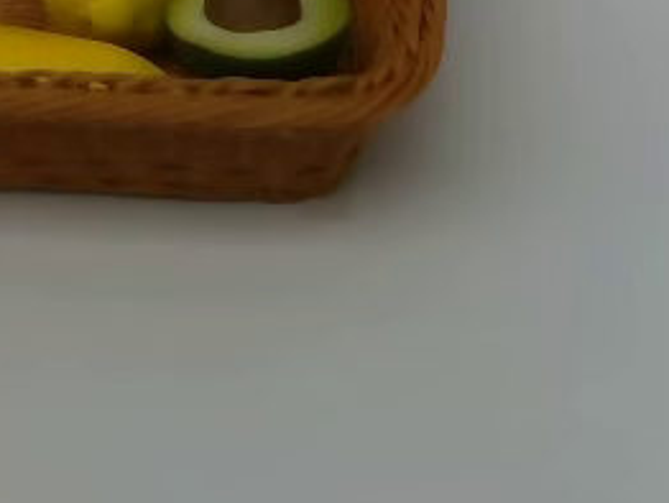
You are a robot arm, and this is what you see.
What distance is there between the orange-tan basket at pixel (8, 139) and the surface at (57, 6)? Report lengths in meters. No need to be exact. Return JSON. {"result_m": 0.08}
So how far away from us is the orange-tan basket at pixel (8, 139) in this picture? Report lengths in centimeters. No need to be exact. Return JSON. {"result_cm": 52}
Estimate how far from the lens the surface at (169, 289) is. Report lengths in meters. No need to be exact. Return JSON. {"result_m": 0.52}
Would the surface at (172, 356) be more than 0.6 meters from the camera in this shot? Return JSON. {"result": false}
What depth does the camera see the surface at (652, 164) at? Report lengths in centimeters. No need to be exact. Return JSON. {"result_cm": 57}
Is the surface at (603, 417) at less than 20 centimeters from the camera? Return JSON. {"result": false}
